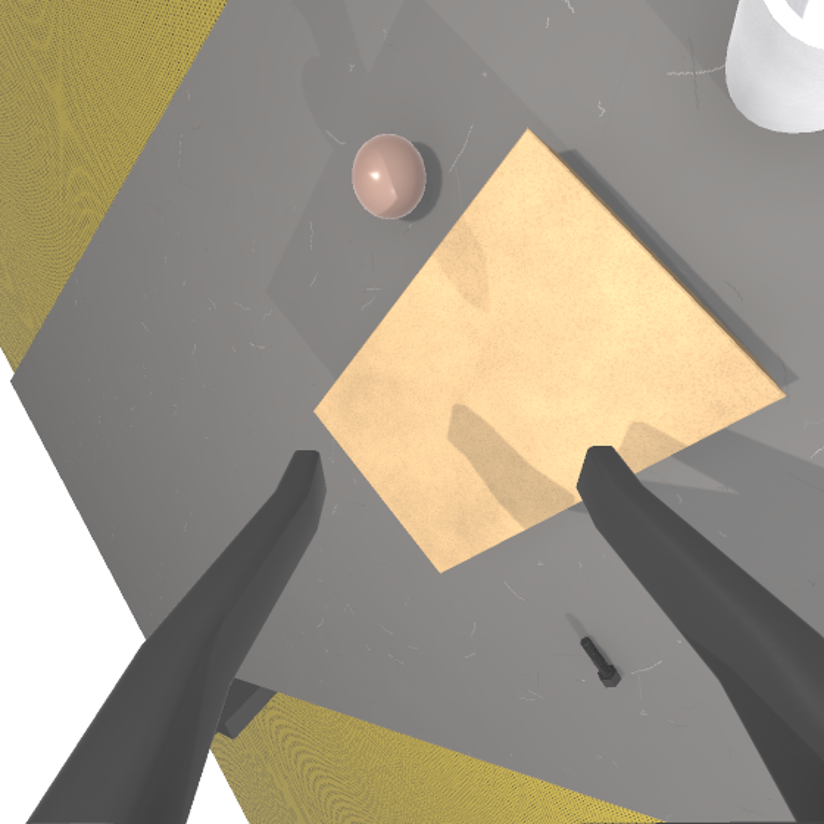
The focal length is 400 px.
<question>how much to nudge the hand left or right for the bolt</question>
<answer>Right 11.6 centimetres</answer>
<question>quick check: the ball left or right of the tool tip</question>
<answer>Left</answer>
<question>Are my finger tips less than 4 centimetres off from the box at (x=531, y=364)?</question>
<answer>No</answer>
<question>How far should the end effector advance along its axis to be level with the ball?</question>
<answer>13.7 centimetres</answer>
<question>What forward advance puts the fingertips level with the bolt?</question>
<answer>1.5 centimetres</answer>
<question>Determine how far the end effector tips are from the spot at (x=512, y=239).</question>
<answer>10.8 centimetres</answer>
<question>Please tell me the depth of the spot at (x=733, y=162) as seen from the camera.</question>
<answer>17.0 centimetres</answer>
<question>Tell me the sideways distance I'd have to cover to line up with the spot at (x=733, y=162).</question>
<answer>Right 12.3 centimetres</answer>
